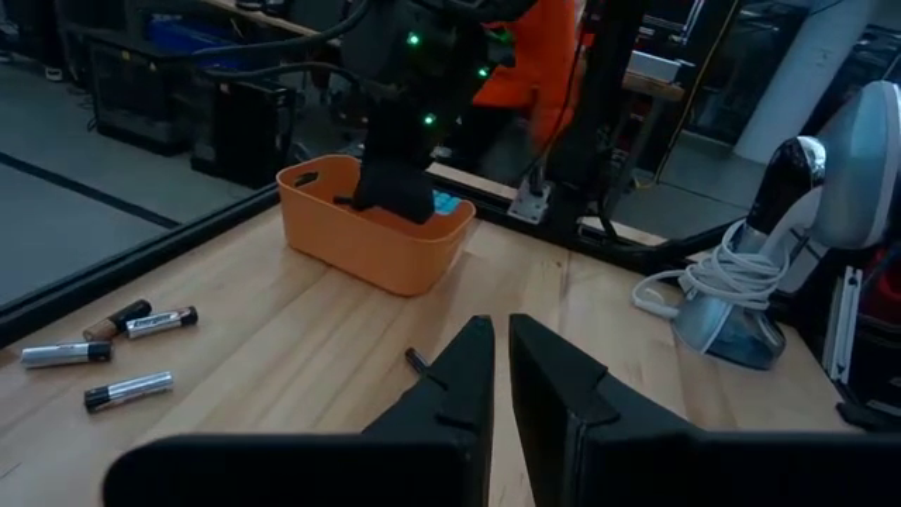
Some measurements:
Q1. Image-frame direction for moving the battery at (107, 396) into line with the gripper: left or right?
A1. right

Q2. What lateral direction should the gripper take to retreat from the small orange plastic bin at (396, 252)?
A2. right

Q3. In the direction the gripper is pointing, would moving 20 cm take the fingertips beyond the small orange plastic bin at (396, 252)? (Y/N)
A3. N

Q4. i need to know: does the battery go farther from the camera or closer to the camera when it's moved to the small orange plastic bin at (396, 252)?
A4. farther

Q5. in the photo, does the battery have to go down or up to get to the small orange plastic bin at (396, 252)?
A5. up

